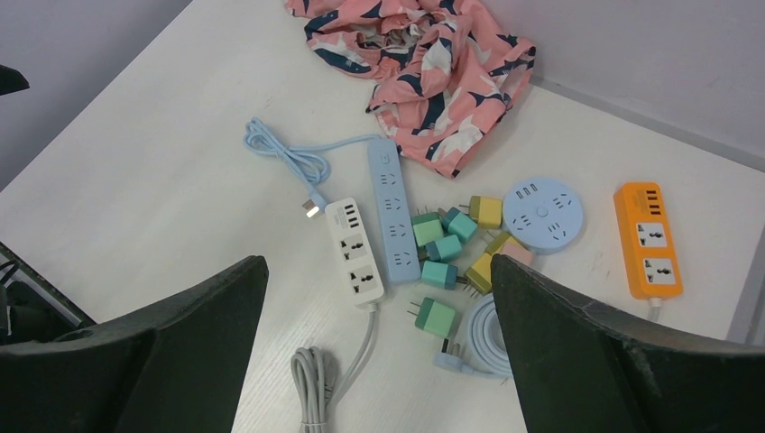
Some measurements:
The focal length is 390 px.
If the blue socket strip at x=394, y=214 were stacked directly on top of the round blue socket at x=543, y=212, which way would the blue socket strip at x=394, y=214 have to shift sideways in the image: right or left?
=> right
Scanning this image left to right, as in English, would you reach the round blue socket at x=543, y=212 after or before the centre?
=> after
